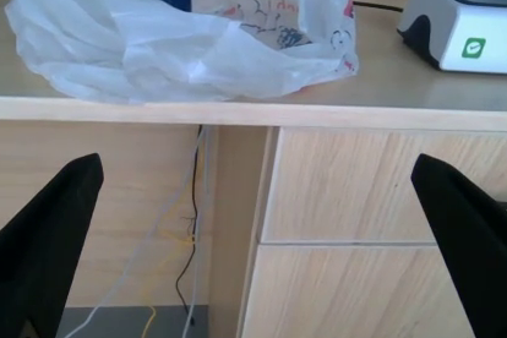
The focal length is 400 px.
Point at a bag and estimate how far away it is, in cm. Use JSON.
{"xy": [102, 63], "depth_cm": 27.5}
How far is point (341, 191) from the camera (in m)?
0.34
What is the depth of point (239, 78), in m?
0.23
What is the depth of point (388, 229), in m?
0.36
